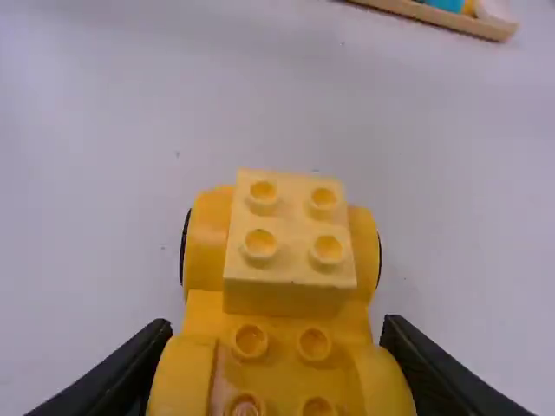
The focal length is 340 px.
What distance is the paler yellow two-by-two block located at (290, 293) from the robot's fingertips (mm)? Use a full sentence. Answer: From the end effector fingertips to the paler yellow two-by-two block located at (290, 293) it is 18 mm.
